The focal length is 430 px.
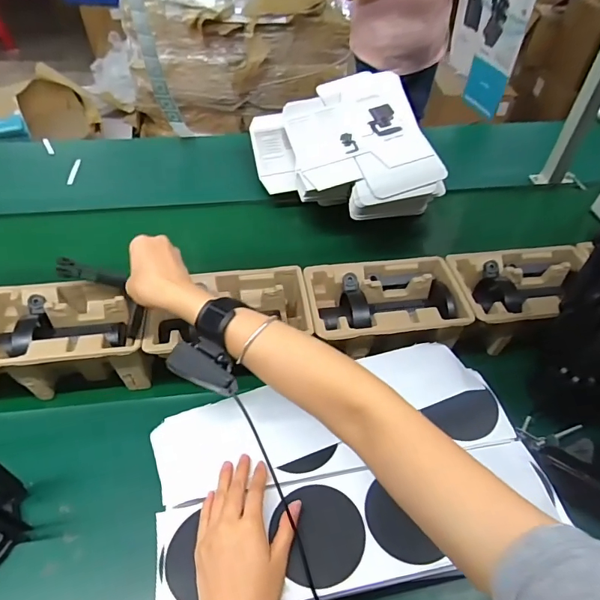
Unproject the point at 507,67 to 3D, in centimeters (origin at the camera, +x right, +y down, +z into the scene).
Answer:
(54.0, -59.5, 115.1)

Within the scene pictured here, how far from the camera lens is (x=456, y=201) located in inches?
59.98

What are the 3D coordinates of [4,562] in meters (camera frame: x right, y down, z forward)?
(-0.330, 0.296, 0.457)

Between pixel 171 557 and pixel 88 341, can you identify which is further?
pixel 88 341

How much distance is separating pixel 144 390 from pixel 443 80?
2.181 metres

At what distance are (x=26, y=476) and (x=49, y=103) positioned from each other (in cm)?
210.4

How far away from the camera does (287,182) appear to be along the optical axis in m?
0.946

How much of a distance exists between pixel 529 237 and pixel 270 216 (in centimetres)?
72.8

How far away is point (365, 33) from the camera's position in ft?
4.476

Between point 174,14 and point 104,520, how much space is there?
1.921 metres

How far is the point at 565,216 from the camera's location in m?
1.064

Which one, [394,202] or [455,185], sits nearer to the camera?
[394,202]

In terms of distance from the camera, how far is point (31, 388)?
59.1 cm

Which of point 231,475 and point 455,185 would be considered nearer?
point 231,475

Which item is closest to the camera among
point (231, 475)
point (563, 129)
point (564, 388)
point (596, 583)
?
point (596, 583)

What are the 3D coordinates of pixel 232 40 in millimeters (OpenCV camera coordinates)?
(-275, -1057, 1857)

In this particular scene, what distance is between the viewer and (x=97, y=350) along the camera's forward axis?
1.799 feet

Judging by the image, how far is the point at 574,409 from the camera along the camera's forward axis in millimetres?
554

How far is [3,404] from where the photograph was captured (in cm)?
61.3

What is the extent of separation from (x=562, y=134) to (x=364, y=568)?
0.999 meters

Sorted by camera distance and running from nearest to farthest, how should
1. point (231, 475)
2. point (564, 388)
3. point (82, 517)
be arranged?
point (231, 475)
point (82, 517)
point (564, 388)

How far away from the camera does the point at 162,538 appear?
0.409m

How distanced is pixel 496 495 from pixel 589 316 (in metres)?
0.311
